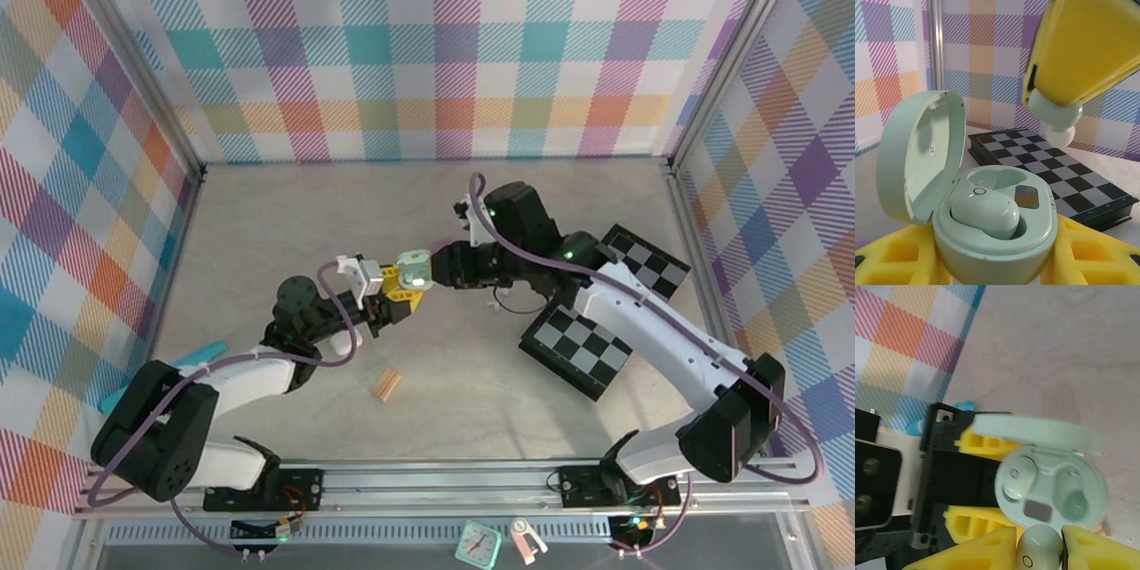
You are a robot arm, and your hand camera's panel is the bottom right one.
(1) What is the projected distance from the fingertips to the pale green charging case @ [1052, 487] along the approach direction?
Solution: 0.036 metres
